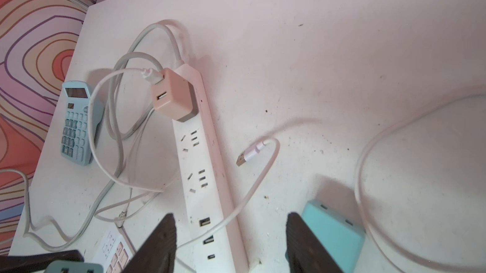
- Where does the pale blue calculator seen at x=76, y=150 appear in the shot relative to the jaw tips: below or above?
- Above.
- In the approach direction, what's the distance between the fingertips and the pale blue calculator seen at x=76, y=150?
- ~10.0in.
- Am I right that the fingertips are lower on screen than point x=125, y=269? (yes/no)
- No.
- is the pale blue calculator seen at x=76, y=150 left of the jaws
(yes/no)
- Yes.
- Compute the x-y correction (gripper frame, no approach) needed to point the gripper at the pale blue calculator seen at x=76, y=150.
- Left by 11.8in; down by 6.3in.
